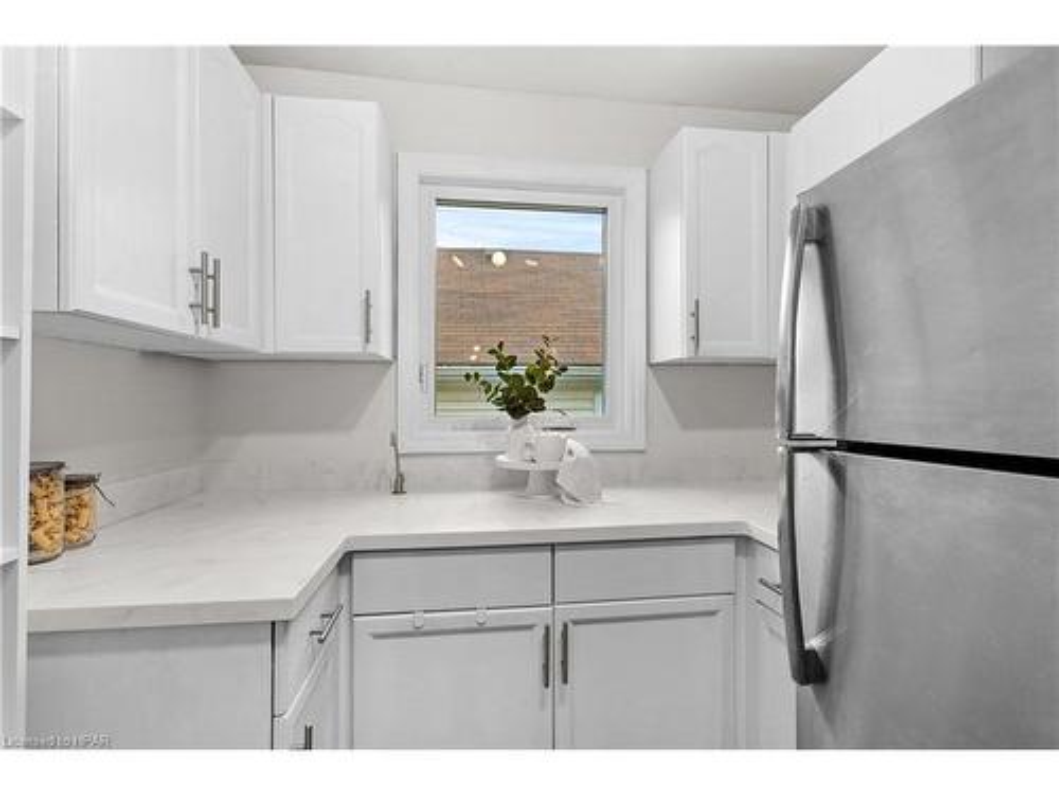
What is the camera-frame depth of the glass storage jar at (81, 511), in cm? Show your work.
Edge pixels: (81, 473), (82, 546)
True size across the view ~ 15.8 cm
Apparent size = sqrt((82 - 81)**2 + (546 - 473)**2) = 73 px
Focal length ~ 570 px
Depth = focal length * true size / apparent size = 570 * 15.8 / 73 = 123.4 cm
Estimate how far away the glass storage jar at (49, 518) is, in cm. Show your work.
Edge pixels: (48, 460), (45, 561)
True size across the view ~ 19.6 cm
Apparent size = sqrt((48 - 45)**2 + (561 - 460)**2) = 101 px
Depth = focal length * true size / apparent size = 570 * 19.6 / 101 = 110.6 cm
